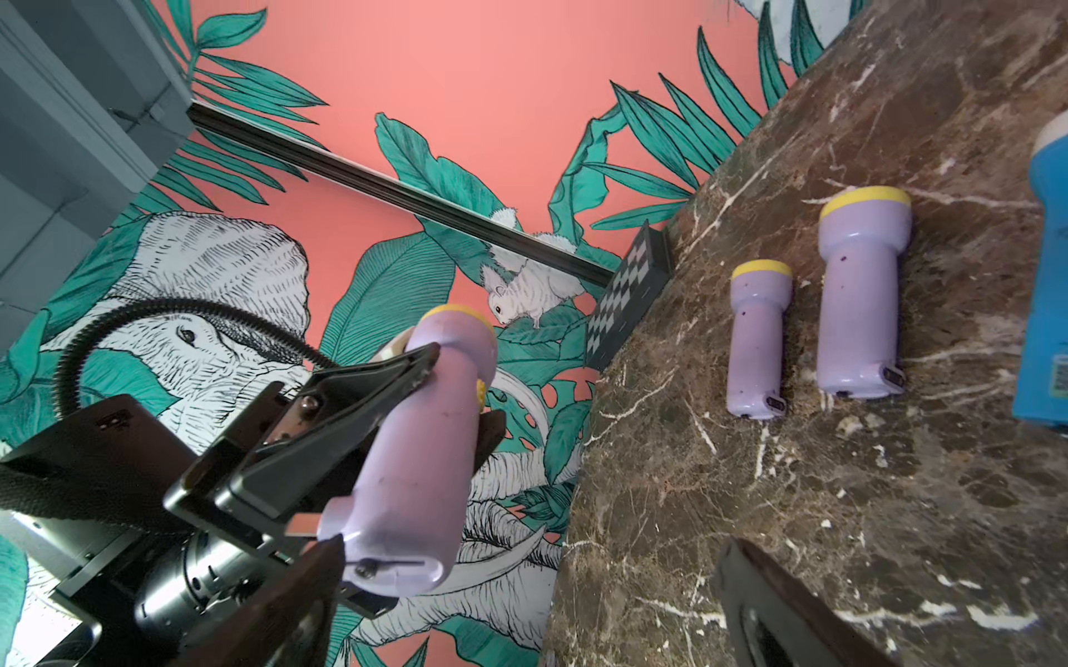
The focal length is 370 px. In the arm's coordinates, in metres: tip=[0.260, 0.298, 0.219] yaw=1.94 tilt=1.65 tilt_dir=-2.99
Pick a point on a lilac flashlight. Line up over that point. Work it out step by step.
Lilac flashlight: pixel (865, 220)
Where the gripper would land: below the picture
Gap right in the picture ≈ 0.156 m
Gap up in the picture ≈ 0.162 m
Picture right, in the arm's axes = (cos(yaw), sin(yaw)) = (cos(1.94), sin(1.94)) = (-0.361, 0.933)
Picture up, in the arm's axes = (-sin(yaw), cos(yaw)) = (-0.933, -0.361)
Move = gap right · picture right + gap up · picture up = 0.156 · (-0.361, 0.933) + 0.162 · (-0.933, -0.361) = (-0.207, 0.087) m
Target = tip + move = (0.260, 0.298) + (-0.207, 0.087) = (0.053, 0.385) m
Length of the move = √((-0.207)² + 0.087²) = 0.225 m
Lined up to begin with (within 0.02 m)? 0.225 ≥ 0.02, so no
